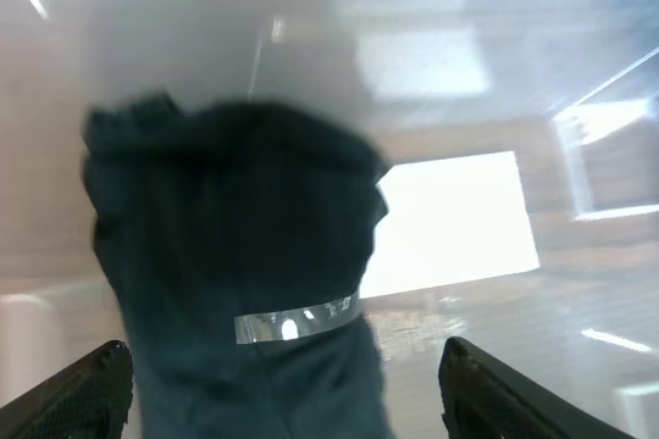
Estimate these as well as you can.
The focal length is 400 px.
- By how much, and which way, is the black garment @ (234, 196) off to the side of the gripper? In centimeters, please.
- Approximately 1.7 cm to the left.
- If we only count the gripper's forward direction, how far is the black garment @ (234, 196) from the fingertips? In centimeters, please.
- That'd be 8.4 cm.
